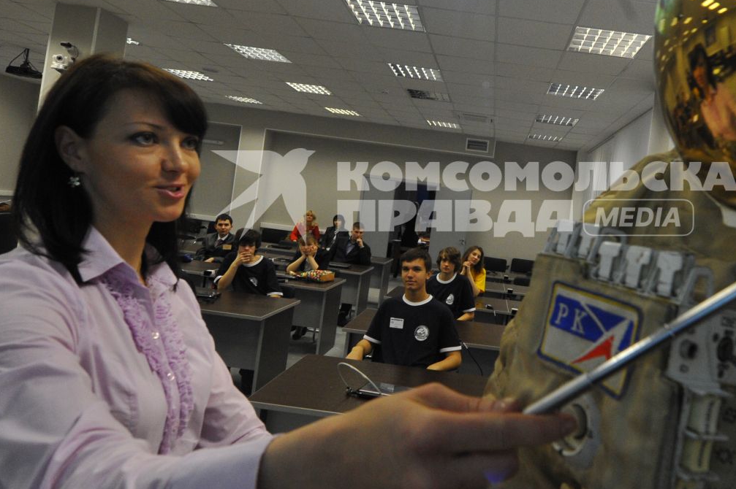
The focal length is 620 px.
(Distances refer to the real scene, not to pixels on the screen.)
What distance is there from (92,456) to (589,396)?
16.9 inches

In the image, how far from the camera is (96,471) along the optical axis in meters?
0.58

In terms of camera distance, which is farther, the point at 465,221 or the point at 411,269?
the point at 465,221

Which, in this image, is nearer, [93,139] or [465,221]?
[93,139]

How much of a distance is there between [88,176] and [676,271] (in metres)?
0.89

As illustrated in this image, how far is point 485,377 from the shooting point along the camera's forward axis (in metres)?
3.55

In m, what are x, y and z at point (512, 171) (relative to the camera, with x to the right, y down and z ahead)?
(2.71, -1.35, 11.03)

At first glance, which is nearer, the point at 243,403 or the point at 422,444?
the point at 422,444

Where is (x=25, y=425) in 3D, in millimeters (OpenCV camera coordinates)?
(-306, 165, 663)

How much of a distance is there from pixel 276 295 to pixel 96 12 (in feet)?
11.8

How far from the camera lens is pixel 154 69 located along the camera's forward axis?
1.04m

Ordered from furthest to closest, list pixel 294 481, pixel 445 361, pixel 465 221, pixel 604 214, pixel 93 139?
pixel 465 221, pixel 445 361, pixel 93 139, pixel 604 214, pixel 294 481

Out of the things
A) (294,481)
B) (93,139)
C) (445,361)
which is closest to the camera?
(294,481)

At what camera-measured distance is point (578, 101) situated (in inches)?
250

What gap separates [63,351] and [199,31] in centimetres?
674

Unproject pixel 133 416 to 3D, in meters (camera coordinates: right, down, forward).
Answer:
(-0.29, 0.22, 0.90)

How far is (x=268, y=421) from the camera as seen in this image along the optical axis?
3.03m

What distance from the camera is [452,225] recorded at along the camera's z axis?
1314cm

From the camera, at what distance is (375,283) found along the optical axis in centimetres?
1062

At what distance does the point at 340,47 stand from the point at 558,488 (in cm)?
629

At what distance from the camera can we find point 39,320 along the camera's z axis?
0.78 meters

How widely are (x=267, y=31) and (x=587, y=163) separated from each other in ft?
17.5

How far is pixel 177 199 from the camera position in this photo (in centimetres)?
104
